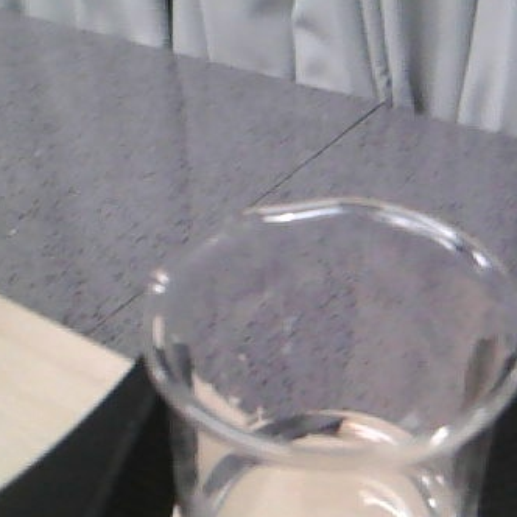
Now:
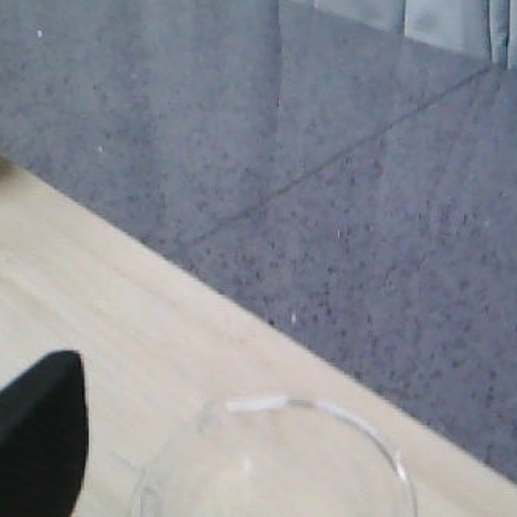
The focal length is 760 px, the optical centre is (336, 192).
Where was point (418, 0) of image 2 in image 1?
[305, 50]
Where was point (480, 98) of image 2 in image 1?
[371, 139]
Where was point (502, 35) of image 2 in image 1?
[384, 77]
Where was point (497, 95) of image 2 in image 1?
[386, 134]
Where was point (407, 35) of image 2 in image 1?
[299, 82]
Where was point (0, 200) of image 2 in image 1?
out of view
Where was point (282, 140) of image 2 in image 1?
[190, 202]
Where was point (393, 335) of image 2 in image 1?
[304, 378]
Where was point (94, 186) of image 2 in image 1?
[11, 270]
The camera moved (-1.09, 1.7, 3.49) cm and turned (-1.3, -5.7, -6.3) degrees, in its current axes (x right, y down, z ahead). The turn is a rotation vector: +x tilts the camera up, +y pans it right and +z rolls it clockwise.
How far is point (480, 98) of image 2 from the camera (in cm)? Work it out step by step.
Match in image 1: (371, 139)
Lens distortion: small
Without the rotation = (371, 139) rotated by (1.3, 5.7, 6.3) degrees = (454, 129)
Shift in y = 129 - 98 = 31 px
Pixels from centre = 129 - 192 = -63 px
Depth = (focal length × move down - pixels from centre × move ahead) / shift = (760 × 1.7 - (-63) × 3.49) / 31 = (1292 - (-219.87)) / 31 = 1511.87 / 31 = 48.8 cm
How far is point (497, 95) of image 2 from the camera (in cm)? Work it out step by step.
Match in image 1: (386, 134)
Lens distortion: small
Without the rotation = (386, 134) rotated by (1.3, 5.7, 6.3) degrees = (470, 126)
Shift in y = 126 - 95 = 31 px
Pixels from centre = 126 - 192 = -66 px
Depth = (focal length × move down - pixels from centre × move ahead) / shift = (760 × 1.7 - (-66) × 3.49) / 31 = (1292 - (-230.34)) / 31 = 1522.34 / 31 = 49.1 cm
